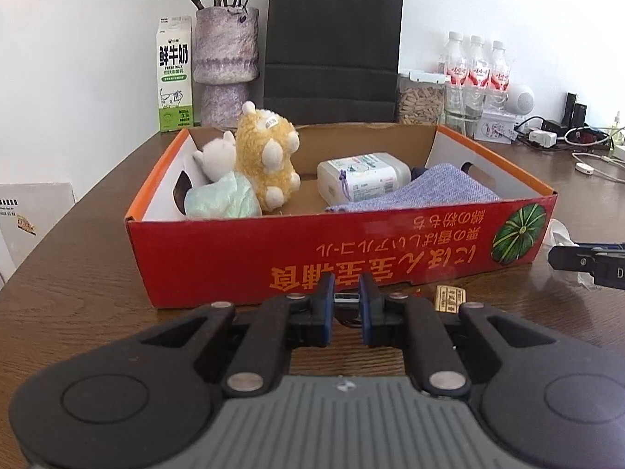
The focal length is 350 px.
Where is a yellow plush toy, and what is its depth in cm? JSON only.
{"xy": [266, 137], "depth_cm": 29.3}
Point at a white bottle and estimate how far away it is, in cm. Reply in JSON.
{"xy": [500, 68], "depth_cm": 73.9}
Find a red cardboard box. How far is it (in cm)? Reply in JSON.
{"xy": [243, 261], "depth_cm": 20.4}
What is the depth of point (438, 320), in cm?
8.6
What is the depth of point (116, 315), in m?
0.196
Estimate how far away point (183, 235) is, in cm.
18.6
